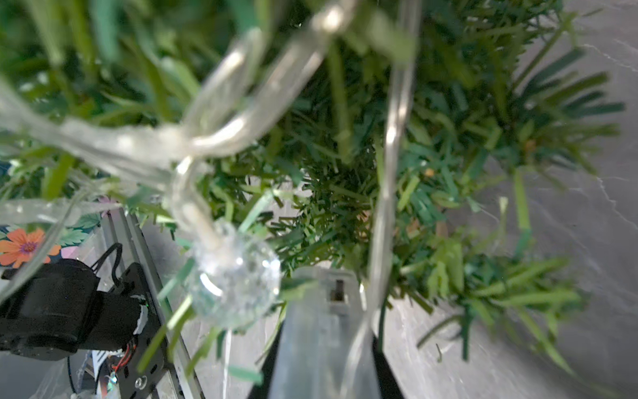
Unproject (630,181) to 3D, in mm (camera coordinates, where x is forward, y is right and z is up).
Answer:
(214, 245, 14)

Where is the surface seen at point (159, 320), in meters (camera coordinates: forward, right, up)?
(0.389, -0.221, -0.155)

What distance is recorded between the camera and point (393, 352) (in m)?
0.24

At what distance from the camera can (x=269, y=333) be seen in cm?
30.8

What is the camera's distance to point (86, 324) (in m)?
0.33

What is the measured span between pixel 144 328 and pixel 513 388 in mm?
419

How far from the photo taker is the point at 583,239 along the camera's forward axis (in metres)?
0.21

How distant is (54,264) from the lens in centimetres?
32.0

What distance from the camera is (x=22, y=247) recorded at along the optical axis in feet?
1.75

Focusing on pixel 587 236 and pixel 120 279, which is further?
pixel 120 279

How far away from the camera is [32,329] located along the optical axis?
28.7 centimetres

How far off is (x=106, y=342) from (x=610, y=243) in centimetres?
52.7

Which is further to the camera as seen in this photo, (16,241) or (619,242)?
(16,241)

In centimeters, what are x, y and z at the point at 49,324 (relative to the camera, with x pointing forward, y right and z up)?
(29.6, -28.4, -12.2)

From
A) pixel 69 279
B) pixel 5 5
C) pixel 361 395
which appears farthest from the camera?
pixel 69 279

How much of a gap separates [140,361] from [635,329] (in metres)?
0.47

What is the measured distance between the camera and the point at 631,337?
18.5cm

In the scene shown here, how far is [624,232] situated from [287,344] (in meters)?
0.27

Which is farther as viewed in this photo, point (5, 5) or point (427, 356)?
point (427, 356)

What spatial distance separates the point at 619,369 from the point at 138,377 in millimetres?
462

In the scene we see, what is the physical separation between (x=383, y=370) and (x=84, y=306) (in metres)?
0.39

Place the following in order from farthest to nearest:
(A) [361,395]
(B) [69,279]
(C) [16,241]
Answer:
(C) [16,241] → (B) [69,279] → (A) [361,395]

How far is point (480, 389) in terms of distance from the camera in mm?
210
